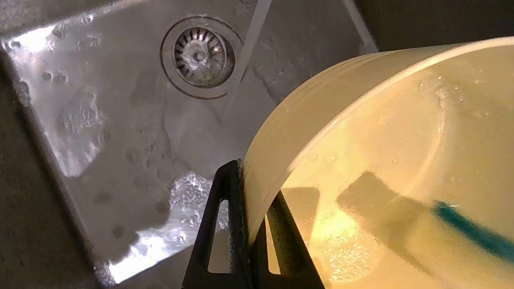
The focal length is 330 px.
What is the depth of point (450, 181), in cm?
14.9
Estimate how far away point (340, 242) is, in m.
0.170
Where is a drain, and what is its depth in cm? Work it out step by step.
Location: (200, 44)
Opposite edges: (162, 44), (233, 67)
Span in the image = √((233 − 162)² + (67 − 44)²) = 75 px
Actual span ≈ 10.0 cm
Depth = focal length × actual span / span in the image = 330 × 10.0 / 75 = 44.0 cm
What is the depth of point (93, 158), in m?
0.414
